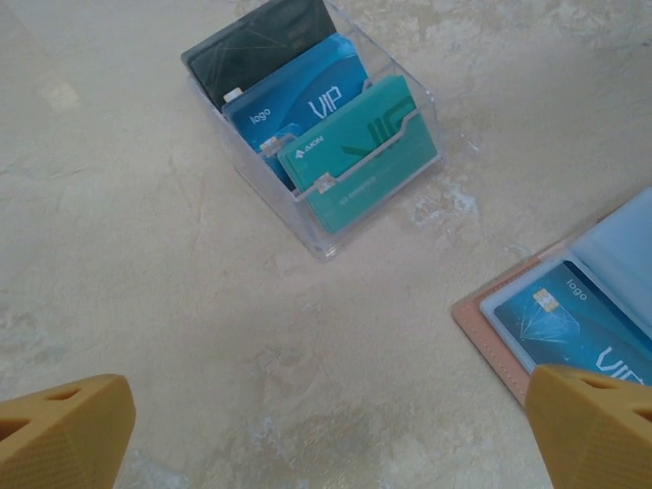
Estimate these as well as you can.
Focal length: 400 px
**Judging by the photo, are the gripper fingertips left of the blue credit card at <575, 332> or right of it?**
Left

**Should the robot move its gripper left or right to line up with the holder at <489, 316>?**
Right

